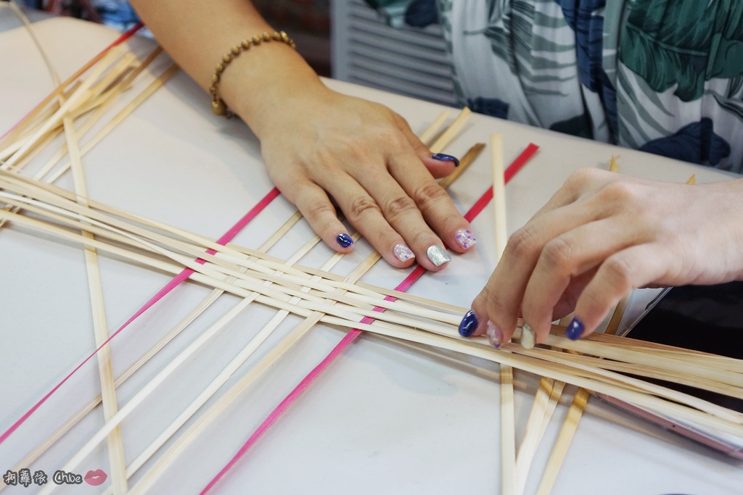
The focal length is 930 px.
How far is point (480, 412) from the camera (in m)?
0.397
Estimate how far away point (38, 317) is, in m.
0.434
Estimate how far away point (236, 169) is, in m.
0.510
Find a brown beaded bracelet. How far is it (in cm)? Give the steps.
Location: (234, 55)
Opposite edges: (212, 111), (277, 31)
Span in the image = √((277 - 212)² + (111 - 31)²) = 103 px
True span ≈ 6.0 cm
Distance from the camera = focal length × true span / span in the image = 930 × 6.0 / 103 = 54.2 cm
